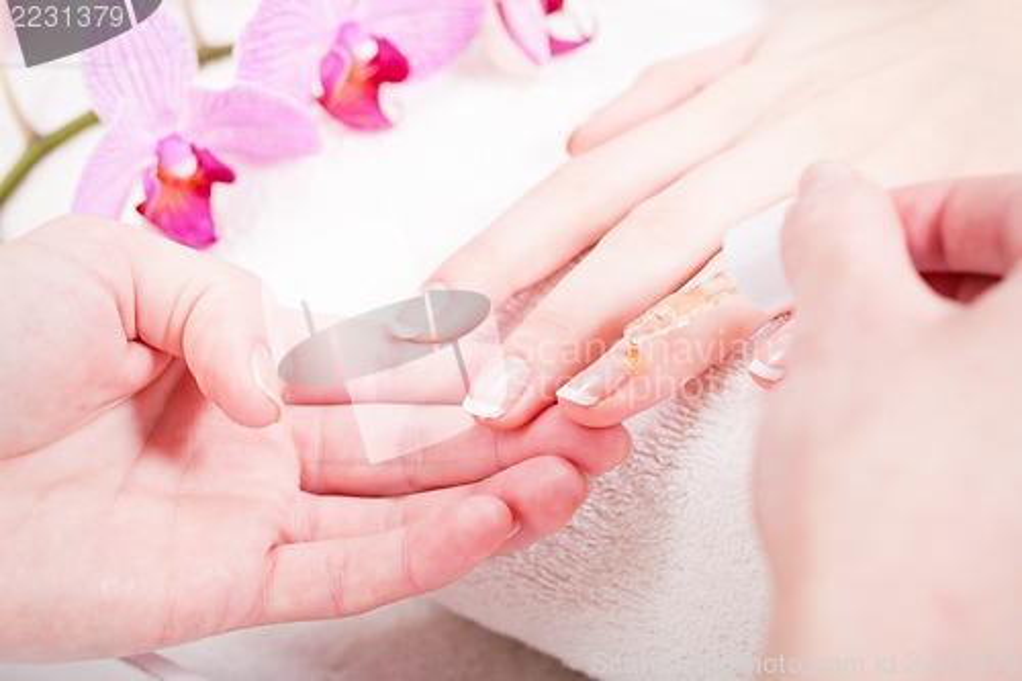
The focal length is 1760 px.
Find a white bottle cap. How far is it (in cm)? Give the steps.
Position in the image: (761, 260)
Edge pixels: (757, 215), (765, 311)
Size in pixels = √((765 - 757)² + (311 - 215)²) = 96 px
Real size ≈ 1.8 cm
Distance from the camera = focal length × real size / size in pixels = 1760 × 1.8 / 96 = 33.0 cm
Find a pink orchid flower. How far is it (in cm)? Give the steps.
Position in the image: (176, 131)
Edge pixels: (95, 107), (315, 150)
Size in pixels = √((315 - 95)² + (150 - 107)²) = 224 px
Real size ≈ 5.5 cm
Distance from the camera = focal length × real size / size in pixels = 1760 × 5.5 / 224 = 43.2 cm
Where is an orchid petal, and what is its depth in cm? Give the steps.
Position in the image: (250, 123)
Edge pixels: (187, 113), (317, 135)
Size in pixels = √((317 - 187)² + (135 - 113)²) = 132 px
Real size ≈ 3.3 cm
Distance from the camera = focal length × real size / size in pixels = 1760 × 3.3 / 132 = 44.0 cm
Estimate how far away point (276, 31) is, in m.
0.439
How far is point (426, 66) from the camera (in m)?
0.471
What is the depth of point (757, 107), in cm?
43.5
